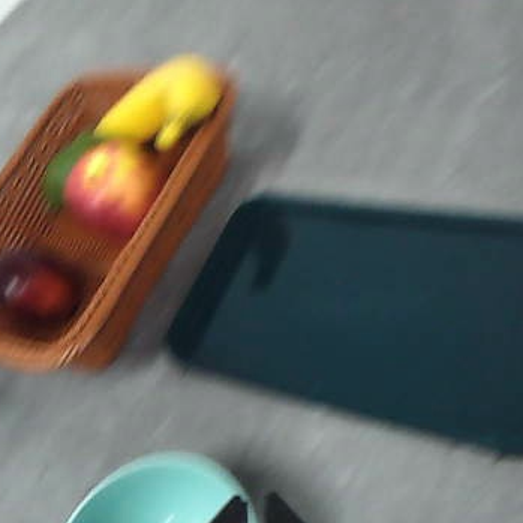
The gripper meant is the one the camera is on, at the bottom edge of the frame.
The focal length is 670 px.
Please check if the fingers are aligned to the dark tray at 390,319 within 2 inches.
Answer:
No
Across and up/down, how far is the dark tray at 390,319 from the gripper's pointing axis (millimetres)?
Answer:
88 millimetres right, 63 millimetres down
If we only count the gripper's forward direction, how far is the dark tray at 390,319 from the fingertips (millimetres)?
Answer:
About 306 millimetres
